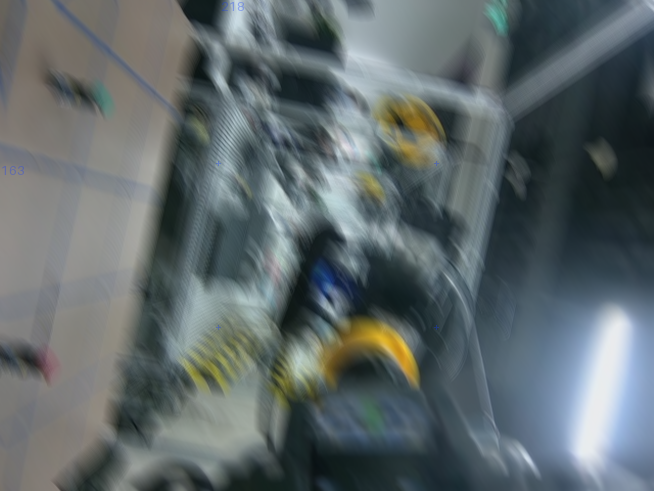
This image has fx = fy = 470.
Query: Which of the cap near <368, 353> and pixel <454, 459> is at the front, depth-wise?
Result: pixel <454, 459>
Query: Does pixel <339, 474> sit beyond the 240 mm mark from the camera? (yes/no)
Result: No
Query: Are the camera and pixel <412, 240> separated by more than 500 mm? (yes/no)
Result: No
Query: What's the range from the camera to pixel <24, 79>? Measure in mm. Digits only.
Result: 686
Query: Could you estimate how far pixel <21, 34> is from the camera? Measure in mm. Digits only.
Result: 661
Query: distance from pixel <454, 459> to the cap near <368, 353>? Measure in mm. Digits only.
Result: 78
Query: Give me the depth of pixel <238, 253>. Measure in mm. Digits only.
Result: 2180
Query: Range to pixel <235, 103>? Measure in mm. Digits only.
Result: 1937
